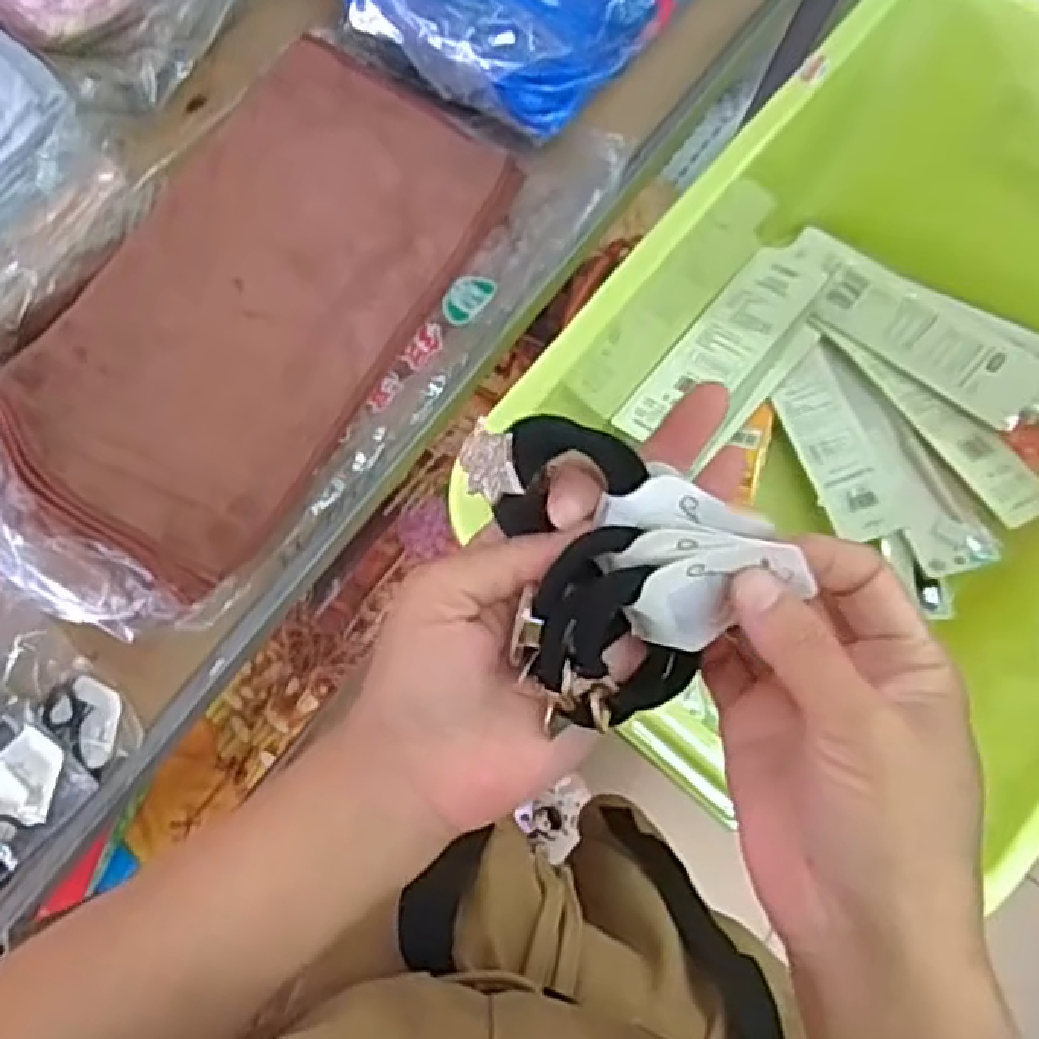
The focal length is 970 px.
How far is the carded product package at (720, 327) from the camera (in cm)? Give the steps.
Edge pixels: (823, 232), (641, 440)
Actual size ≈ 24.5 cm
Apparent size = √((823 − 641)² + (440 − 232)²) = 276 px
Distance = focal length × actual size ÷ apparent size = 970 × 24.5 ÷ 276 = 86.1 cm
